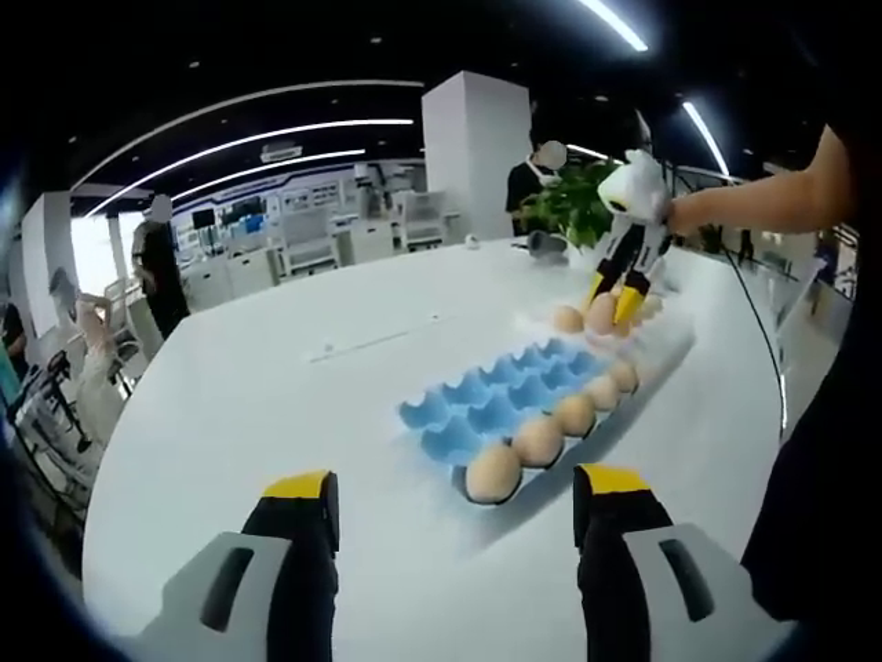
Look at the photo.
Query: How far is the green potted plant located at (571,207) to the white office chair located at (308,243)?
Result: 230.5 centimetres
